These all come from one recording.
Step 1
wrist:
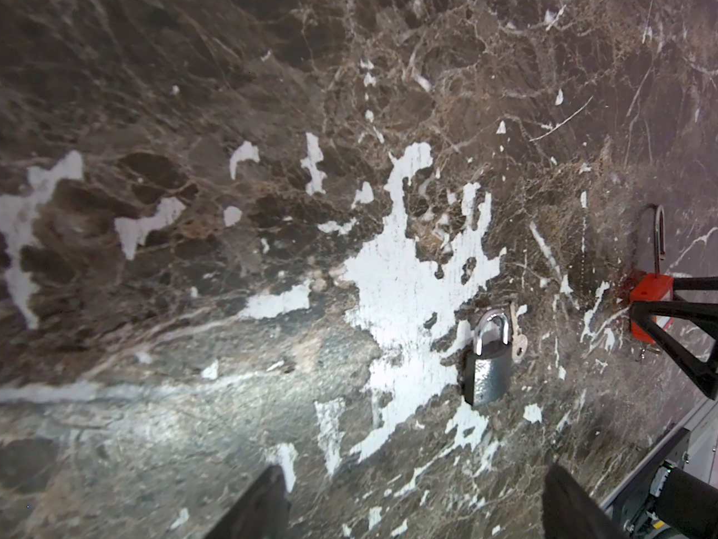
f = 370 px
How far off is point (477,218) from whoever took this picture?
around 18.9 cm
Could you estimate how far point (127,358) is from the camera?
around 12.8 cm
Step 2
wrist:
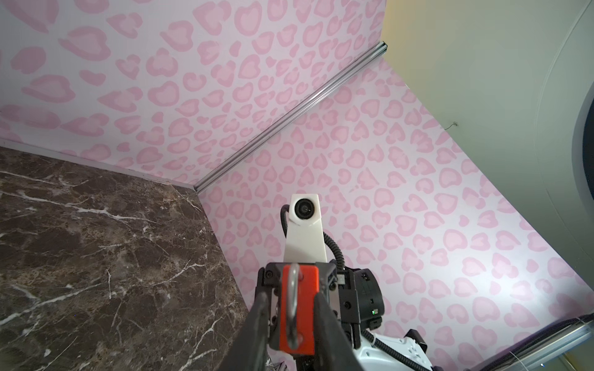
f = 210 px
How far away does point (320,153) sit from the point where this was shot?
around 84.7 cm
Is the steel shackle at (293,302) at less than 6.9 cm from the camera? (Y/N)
N
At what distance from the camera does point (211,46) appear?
around 48.7 cm
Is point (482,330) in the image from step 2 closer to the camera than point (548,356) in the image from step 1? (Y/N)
N
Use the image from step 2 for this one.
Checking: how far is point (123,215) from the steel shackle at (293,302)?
around 57.5 cm
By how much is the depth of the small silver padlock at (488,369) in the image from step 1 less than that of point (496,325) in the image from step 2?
44.6 cm
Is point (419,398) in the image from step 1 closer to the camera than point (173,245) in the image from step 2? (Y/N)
Y
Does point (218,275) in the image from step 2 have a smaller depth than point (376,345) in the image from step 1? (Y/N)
N
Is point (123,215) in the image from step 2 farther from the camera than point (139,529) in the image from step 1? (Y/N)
Y
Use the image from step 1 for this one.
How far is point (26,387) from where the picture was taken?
around 11.8 cm
